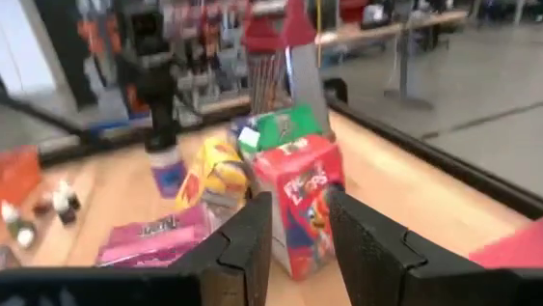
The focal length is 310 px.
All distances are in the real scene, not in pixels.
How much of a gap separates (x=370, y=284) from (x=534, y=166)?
2394mm

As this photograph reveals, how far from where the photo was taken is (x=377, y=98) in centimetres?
333.2

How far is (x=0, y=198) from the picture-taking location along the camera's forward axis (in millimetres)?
488

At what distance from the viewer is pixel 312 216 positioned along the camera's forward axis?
28.2 centimetres

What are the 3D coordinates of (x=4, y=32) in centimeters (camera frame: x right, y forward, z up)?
(-321.6, 368.6, 145.0)

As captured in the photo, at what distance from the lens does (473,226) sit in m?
0.331

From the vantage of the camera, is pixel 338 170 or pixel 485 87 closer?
pixel 338 170

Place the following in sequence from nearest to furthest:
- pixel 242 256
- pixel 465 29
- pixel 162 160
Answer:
pixel 242 256 < pixel 162 160 < pixel 465 29

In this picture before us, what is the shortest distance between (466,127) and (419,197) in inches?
98.22

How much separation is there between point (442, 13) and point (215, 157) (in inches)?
121.41

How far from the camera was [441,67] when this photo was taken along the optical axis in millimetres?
3980

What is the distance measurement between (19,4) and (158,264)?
4869 millimetres

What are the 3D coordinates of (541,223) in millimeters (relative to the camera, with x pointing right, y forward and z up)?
(209, 241, -55)

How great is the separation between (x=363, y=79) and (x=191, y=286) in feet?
13.987

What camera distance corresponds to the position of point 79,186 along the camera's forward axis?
54.7 cm

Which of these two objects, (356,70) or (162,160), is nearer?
(162,160)

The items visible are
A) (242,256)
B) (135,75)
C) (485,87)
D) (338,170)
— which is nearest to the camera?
(242,256)

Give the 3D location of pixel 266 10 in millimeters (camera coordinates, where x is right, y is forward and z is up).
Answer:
(-8, 501, 231)

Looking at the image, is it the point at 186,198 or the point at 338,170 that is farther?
the point at 186,198

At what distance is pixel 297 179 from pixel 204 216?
0.285 ft

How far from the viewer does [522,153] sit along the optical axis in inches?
79.91

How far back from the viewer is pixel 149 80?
0.452m

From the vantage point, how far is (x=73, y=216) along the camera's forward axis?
17.57 inches
